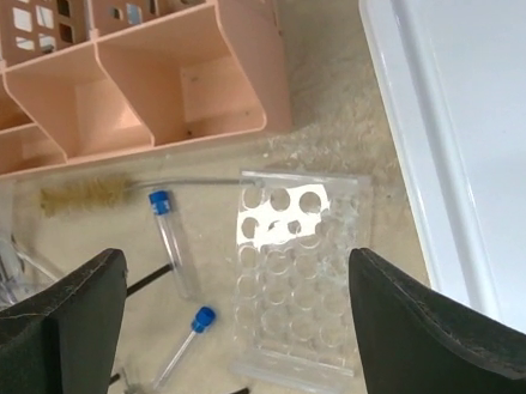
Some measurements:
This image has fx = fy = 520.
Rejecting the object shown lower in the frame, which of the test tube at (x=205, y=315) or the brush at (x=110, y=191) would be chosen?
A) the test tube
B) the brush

B

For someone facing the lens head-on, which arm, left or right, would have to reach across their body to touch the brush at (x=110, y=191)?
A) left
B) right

A

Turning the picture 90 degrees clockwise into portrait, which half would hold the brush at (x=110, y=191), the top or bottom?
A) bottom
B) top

B

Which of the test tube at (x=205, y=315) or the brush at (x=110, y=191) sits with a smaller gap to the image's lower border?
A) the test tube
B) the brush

A

